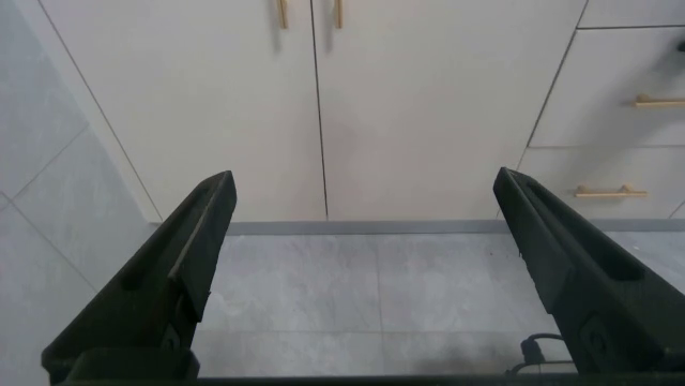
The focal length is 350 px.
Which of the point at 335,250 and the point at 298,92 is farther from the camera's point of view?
the point at 335,250

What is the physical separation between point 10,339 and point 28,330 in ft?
0.090

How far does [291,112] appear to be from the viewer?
64.4 cm

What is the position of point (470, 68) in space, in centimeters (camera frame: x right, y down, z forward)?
(21.8, -22.0, 58.8)

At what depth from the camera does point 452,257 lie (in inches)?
36.04

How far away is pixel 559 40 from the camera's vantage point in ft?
1.825

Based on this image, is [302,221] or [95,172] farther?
[302,221]

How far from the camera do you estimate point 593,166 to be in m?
0.764

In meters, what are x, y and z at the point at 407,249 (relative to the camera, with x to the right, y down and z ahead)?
(0.174, 0.143, 0.939)

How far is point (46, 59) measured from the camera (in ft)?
1.809

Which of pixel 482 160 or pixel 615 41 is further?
pixel 482 160

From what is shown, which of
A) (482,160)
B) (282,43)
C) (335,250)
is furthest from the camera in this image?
(335,250)

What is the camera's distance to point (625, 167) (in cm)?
77.1

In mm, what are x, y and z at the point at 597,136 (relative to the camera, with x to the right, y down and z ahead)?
(524, -123, 702)

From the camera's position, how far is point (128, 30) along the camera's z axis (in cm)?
53.5

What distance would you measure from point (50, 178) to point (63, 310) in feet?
0.739

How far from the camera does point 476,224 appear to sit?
953 millimetres

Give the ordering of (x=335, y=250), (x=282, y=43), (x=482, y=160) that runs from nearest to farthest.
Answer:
(x=282, y=43)
(x=482, y=160)
(x=335, y=250)

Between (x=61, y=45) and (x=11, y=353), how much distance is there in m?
0.474

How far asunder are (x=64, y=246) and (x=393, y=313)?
670mm

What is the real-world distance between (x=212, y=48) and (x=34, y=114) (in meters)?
0.294

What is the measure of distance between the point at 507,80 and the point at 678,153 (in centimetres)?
48.2

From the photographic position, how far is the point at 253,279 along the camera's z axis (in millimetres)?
889
